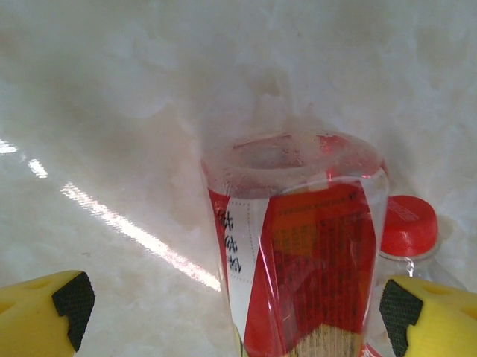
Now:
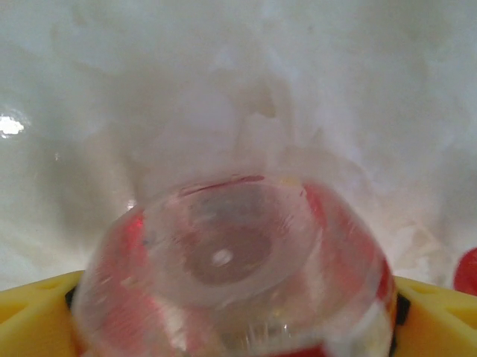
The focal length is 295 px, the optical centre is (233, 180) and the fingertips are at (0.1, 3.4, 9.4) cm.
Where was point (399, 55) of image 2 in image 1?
[359, 50]
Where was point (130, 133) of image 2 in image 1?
[182, 110]
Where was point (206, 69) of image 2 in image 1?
[232, 64]
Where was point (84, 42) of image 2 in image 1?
[154, 50]
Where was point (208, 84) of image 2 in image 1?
[234, 75]
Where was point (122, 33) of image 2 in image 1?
[178, 43]
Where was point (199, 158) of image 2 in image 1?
[229, 126]
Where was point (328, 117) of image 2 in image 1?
[315, 94]
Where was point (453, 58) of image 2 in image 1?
[396, 50]
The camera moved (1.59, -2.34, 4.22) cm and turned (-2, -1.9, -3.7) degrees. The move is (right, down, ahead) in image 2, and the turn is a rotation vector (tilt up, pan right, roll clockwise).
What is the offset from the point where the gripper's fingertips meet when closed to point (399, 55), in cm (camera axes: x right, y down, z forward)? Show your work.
In image 1: (359, 50)
Lens distortion: small
Without the rotation = (359, 50) rotated by (2, 1.9, 3.7) degrees = (382, 44)
Parallax in x = 382 - 399 = -17 px
Pixels from centre = 382 - 233 = 149 px
Depth = (focal length * move right - pixels from centre * move ahead) / parallax = (295 * 1.59 - 149 * 4.22) / (-17) = (469.05 - 628.78) / (-17) = -159.73 / (-17) = 9.4 cm
Right of the camera ≈ 5.4 cm
Down from the camera ≈ -4.1 cm
Offset = (right, down, depth) - fingertips = (5.4, -4.1, 9.4) - (0.1, 3.4, 9.4) = (5.3, -7.5, 0.0) cm
Between the fingers? no
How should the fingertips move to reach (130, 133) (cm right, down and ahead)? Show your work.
In image 1: (182, 110)
Lens distortion: small
Without the rotation = (182, 110) rotated by (2, 1.9, 3.7) degrees = (197, 97)
Parallax in x = 197 - 130 = 67 px
Pixels from centre = 197 - 233 = -36 px
Depth = (focal length * move right - pixels from centre * move ahead) / parallax = (295 * 1.59 - (-36) * 4.22) / 67 = (469.05 - (-151.92)) / 67 = 620.97 / 67 = 9.3 cm
Right of the camera = (x - centre x) * depth / focal length = (130 - 233) * 9.3 / 295 = -3.2 cm
Down from the camera = (y - centre y) * depth / focal length = (133 - 180) * 9.3 / 295 = -1.5 cm
Offset = (right, down, depth) - fingertips = (-3.2, -1.5, 9.3) - (0.1, 3.4, 9.4) = (-3.3, -4.9, -0.1) cm
Between the fingers? no
